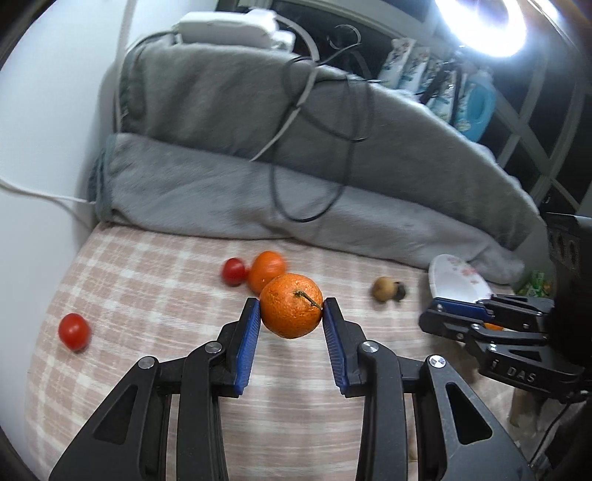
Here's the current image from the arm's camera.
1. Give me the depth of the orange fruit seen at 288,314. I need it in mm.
The camera is 110 mm from the orange fruit seen at 288,314.
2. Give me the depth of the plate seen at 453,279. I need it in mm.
The camera is 295 mm from the plate seen at 453,279.
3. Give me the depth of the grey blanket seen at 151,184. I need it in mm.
The camera is 211 mm from the grey blanket seen at 151,184.
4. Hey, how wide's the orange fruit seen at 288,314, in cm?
Around 3.2 cm across.
